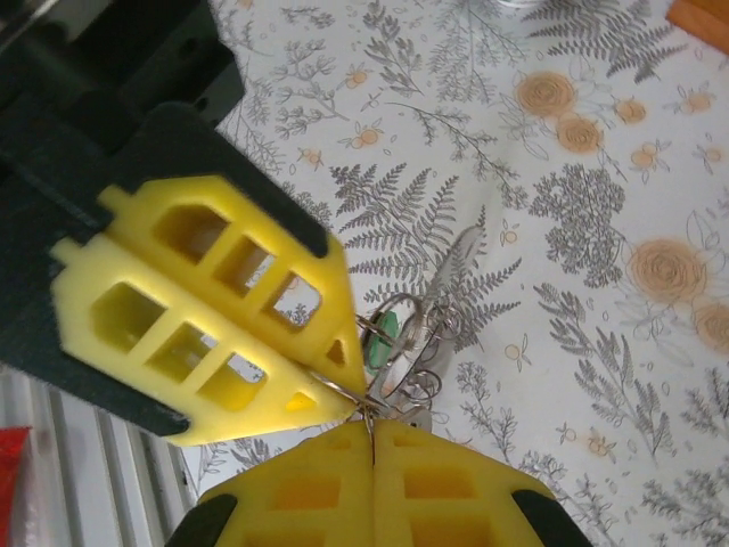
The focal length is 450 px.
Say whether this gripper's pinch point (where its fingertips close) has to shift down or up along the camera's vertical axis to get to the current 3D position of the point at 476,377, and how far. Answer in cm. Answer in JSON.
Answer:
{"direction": "down", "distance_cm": 2.4}

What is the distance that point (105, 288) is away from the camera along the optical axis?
0.073 meters

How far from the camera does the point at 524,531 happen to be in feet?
0.178

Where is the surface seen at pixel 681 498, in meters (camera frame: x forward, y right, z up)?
(0.220, 0.157, -0.113)

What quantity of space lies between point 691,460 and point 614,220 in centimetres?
13.9

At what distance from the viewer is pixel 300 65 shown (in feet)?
1.188

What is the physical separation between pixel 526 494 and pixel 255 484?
0.039 m

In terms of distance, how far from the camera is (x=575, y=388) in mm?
246

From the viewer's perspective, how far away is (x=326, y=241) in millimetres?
88

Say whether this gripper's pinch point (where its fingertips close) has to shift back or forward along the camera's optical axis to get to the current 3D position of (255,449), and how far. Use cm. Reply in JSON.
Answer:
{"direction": "forward", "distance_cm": 16.6}

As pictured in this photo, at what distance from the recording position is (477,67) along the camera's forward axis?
0.334 metres

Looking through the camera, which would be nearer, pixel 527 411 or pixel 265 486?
pixel 265 486

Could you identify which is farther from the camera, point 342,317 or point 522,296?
point 522,296

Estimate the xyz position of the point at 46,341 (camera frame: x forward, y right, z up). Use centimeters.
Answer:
(7.2, -5.3, -1.1)

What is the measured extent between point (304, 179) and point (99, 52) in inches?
9.21

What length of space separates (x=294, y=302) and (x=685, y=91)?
301mm

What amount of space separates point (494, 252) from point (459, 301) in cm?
3.9

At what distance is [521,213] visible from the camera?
28.7 cm

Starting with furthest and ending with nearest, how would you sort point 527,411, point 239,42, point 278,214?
point 239,42 > point 527,411 > point 278,214

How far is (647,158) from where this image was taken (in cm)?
28.7

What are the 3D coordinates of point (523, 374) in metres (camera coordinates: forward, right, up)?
(0.252, 0.088, -0.058)

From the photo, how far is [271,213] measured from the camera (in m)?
0.083

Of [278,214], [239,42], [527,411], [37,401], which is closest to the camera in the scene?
[278,214]

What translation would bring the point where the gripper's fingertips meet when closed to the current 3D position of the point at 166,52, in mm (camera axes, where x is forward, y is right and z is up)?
(2, -45, 83)

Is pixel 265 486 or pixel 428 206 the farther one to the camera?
pixel 428 206

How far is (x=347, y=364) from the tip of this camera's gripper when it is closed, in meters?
0.017

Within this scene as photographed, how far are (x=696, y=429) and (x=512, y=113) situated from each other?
22.4 cm
